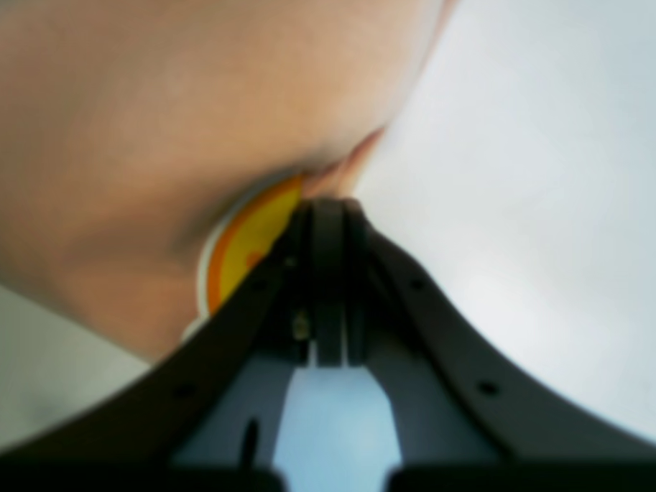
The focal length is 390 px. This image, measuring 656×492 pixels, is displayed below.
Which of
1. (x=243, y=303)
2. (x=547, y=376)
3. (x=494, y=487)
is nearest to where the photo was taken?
(x=494, y=487)

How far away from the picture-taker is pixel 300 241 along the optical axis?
99 millimetres

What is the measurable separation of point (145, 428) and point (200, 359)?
15 mm

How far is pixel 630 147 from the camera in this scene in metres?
0.124

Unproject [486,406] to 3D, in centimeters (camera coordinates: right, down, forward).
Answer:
(2.2, 2.2, 5.4)

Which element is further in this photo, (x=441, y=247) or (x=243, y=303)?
(x=441, y=247)

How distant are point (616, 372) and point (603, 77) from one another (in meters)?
0.096

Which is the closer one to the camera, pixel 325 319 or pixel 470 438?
pixel 470 438

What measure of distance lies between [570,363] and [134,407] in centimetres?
12.9

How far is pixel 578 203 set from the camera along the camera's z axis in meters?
0.127

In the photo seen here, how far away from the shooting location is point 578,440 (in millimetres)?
49

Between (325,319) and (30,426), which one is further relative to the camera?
(30,426)

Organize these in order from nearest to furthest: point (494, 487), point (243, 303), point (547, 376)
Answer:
point (494, 487) < point (243, 303) < point (547, 376)

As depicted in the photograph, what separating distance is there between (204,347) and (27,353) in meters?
0.128

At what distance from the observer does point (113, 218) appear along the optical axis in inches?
5.24

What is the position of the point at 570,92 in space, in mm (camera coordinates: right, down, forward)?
(80, -51, 127)

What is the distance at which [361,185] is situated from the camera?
0.140 meters

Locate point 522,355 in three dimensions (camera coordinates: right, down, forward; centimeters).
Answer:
(6.5, 3.7, 12.9)

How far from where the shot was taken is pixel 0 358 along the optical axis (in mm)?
154

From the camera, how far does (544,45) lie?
0.422 feet

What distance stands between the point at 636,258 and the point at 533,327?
39 mm

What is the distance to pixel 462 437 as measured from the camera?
0.185 feet

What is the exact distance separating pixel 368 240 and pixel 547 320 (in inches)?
2.91
